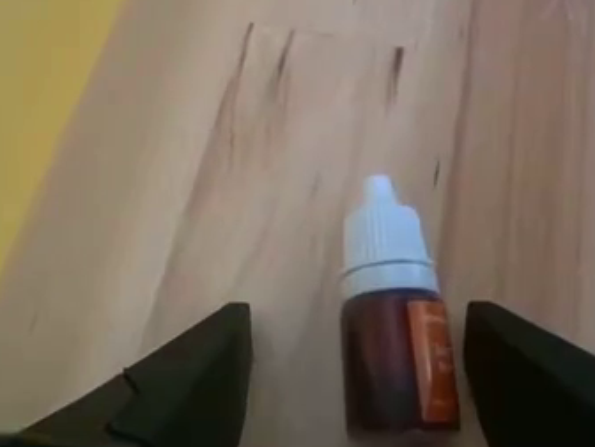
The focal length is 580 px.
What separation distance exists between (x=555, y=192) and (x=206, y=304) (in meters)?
0.077

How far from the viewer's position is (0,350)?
0.112m

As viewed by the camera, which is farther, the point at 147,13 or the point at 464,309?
the point at 147,13

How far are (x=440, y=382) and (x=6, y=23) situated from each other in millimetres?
133

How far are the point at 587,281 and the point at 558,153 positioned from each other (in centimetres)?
2.9

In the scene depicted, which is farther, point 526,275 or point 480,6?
point 480,6

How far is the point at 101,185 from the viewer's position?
0.126m

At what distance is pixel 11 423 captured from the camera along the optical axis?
0.350 ft

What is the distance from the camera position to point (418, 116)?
0.130 metres

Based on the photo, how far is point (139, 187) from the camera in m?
0.125

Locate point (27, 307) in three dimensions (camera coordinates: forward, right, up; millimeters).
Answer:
(115, -54, -17)

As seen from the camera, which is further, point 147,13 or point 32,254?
point 147,13

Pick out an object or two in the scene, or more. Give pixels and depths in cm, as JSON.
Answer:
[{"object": "white cap", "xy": [385, 240], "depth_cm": 11.2}]

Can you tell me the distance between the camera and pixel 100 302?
115mm

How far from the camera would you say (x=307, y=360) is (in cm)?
10.9

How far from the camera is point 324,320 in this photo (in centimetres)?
11.2

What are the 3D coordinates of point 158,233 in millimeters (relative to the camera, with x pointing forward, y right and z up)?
(121, -29, -2)

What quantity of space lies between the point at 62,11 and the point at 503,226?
0.118 m
